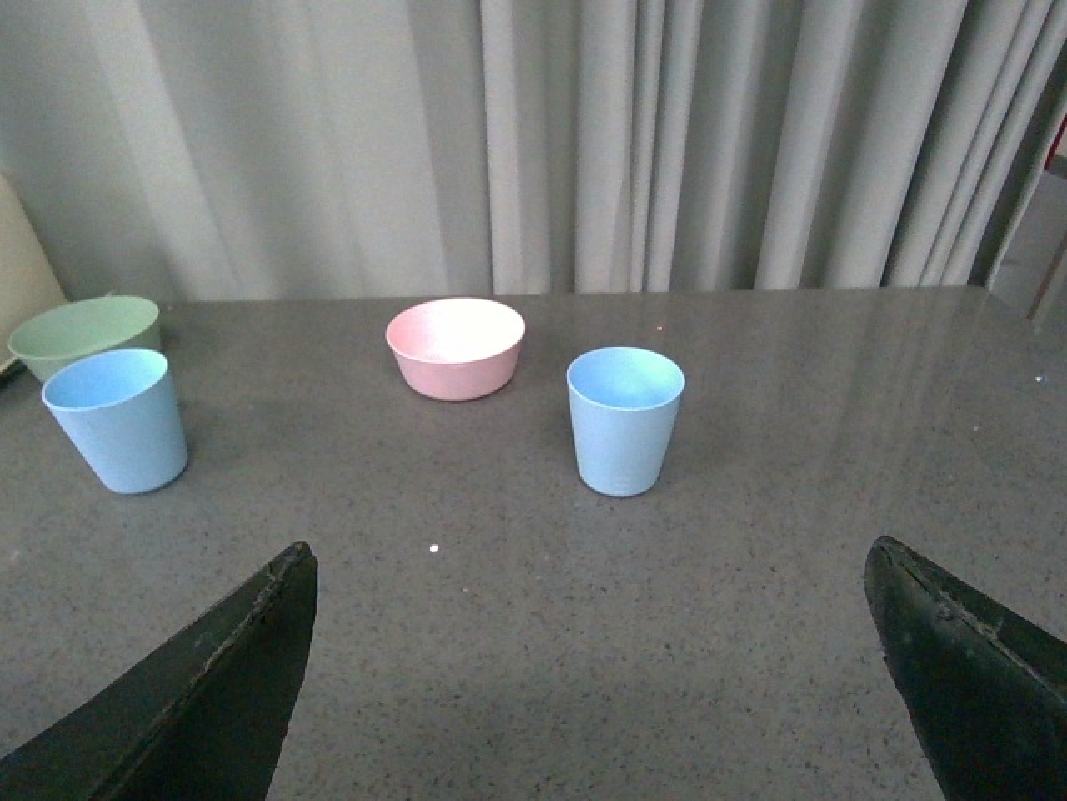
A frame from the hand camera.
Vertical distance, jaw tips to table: 23.0 cm.
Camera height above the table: 30.4 cm.
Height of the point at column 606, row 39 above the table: 25.7 cm.
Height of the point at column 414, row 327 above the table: 3.0 cm.
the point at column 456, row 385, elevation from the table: 1.9 cm.
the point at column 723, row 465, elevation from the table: 0.0 cm.
